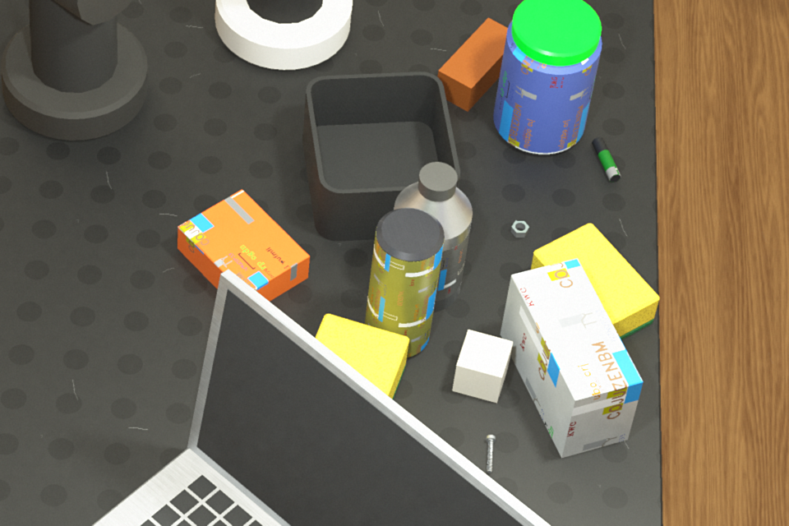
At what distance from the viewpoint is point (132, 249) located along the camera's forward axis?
2084 millimetres

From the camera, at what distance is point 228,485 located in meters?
1.933

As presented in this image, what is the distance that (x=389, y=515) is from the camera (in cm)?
181.4

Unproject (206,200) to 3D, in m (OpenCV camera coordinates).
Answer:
(-0.157, -0.053, 2.123)

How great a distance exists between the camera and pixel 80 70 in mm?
2118

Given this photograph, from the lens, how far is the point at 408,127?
2188 mm

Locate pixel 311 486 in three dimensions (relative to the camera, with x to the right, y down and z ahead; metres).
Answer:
(-0.061, 0.164, 1.863)

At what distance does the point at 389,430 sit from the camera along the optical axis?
5.798 ft

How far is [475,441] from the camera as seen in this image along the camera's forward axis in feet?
6.535

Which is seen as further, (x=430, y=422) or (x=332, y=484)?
(x=430, y=422)

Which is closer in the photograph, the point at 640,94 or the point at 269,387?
the point at 269,387

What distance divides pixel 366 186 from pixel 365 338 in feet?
0.628

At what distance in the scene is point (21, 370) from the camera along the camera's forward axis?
6.559 ft

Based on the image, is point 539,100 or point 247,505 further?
point 539,100

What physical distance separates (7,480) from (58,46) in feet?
1.250

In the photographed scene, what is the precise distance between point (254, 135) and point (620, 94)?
1.074 ft

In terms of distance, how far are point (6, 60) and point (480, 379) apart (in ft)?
1.649
